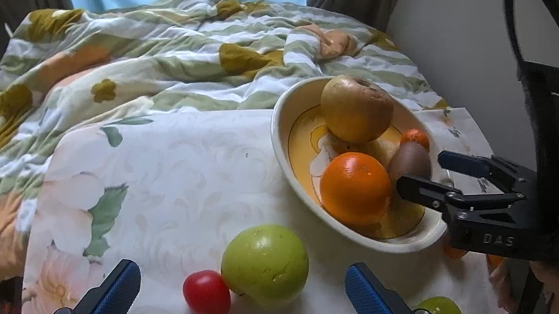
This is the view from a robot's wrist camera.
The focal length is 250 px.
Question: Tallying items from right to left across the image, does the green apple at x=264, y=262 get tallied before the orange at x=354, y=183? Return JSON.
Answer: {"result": "no"}

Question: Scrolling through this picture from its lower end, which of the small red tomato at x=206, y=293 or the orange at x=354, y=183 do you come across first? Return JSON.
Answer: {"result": "the small red tomato"}

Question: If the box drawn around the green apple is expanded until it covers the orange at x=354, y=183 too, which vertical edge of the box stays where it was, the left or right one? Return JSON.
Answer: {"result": "left"}

